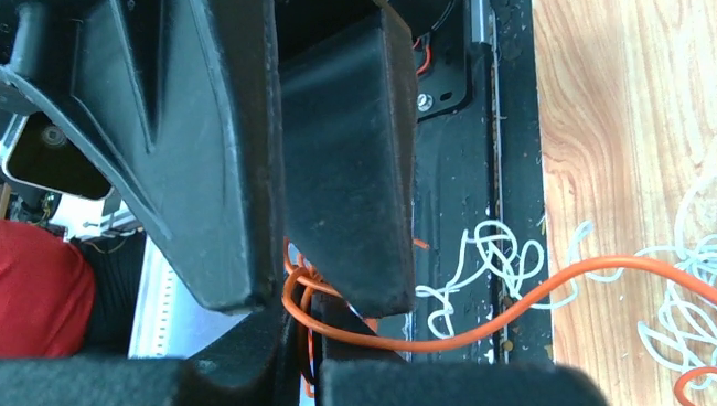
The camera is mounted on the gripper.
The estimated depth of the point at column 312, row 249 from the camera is 11 centimeters.
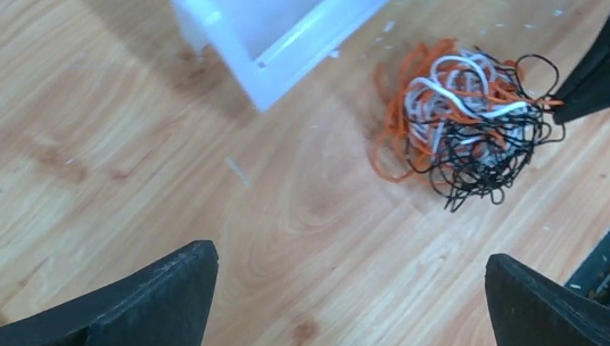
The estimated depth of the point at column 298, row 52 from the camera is 27 centimeters.
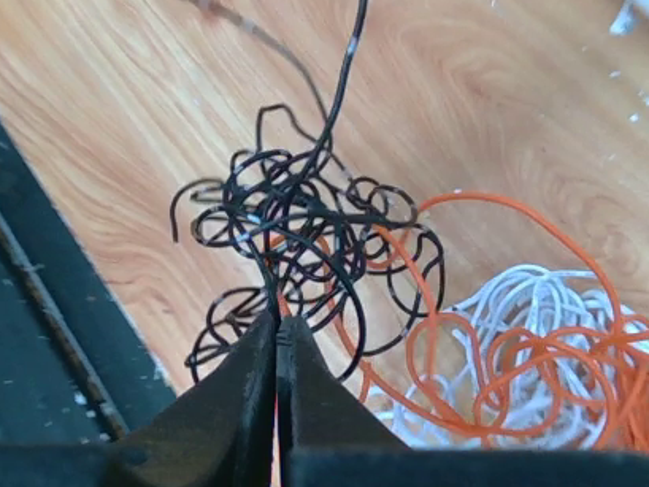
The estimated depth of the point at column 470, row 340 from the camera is 25 centimeters.
